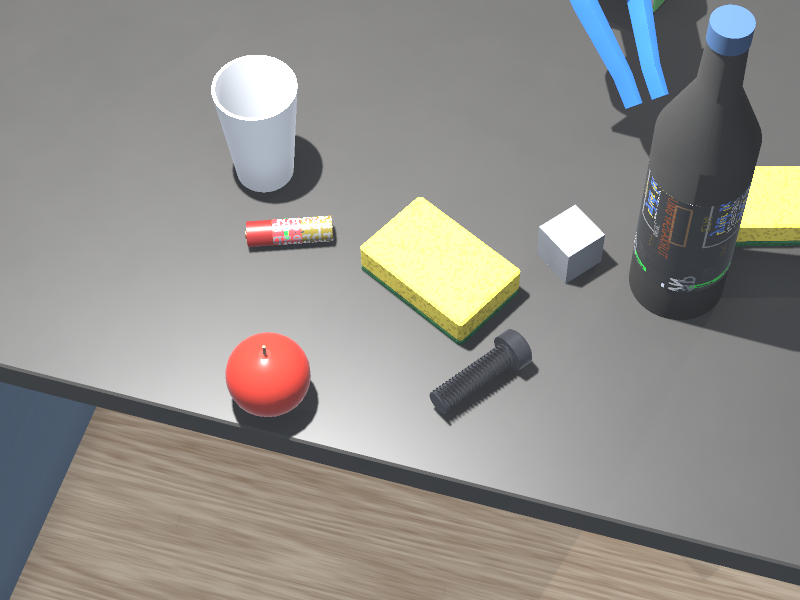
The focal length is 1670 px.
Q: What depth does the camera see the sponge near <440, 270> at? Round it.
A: 1.3m
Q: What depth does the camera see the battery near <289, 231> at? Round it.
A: 1.4m
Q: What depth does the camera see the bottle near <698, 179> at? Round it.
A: 1.2m
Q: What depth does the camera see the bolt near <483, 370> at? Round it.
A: 1.3m
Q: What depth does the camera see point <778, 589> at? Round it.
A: 2.1m
